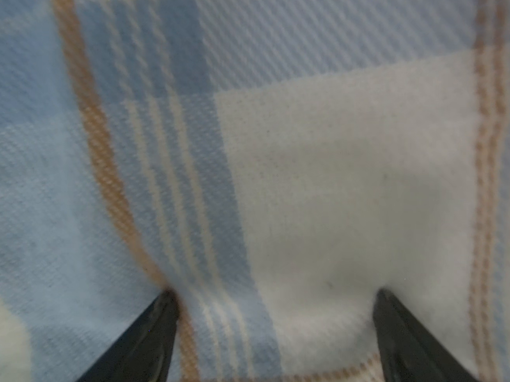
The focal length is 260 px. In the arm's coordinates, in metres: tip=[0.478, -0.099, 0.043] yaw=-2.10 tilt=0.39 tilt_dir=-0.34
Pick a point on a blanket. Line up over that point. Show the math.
Blanket: pixel (310, 126)
Where the gripper would land: (274, 304)
Error right in the picture ≈ 0.010 m
Error up in the picture ≈ 0.059 m
Picture right, in the arm's axes = (cos(yaw), sin(yaw)) = (cos(-2.10), sin(-2.10)) = (-0.505, -0.863)
Picture up, in the arm's axes = (-sin(yaw), cos(yaw)) = (0.863, -0.505)
Move = error right · picture right + error up · picture up = 0.010 · (-0.505, -0.863) + 0.059 · (0.863, -0.505) = (0.046, -0.038) m
New position = tip + move = (0.478, -0.099) + (0.046, -0.038) = (0.524, -0.137) m
Distance to move = √(0.046² + (-0.038)²) = 0.060 m
Lined up before moving (within 0.02 m)? 0.060 ≥ 0.02, so no
